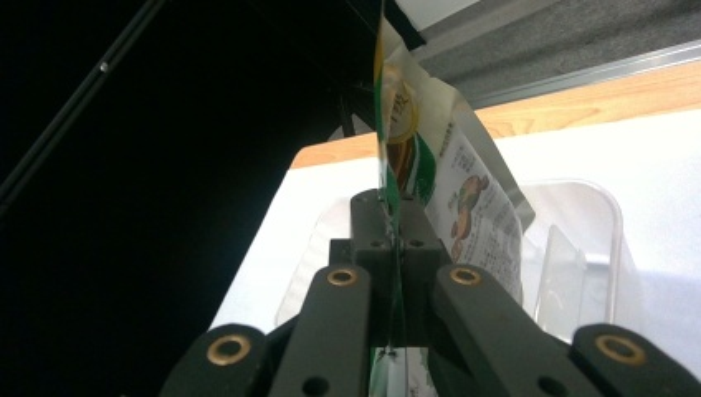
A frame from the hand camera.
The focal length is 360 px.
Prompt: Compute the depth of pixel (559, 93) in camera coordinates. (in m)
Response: 0.351 m

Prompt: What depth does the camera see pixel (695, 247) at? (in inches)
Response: 8.1 in

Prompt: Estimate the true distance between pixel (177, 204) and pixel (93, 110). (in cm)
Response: 34.3 cm

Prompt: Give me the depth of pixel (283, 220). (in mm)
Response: 574 mm

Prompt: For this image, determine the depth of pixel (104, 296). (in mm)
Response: 1001 mm

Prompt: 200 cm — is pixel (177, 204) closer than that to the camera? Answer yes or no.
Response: yes

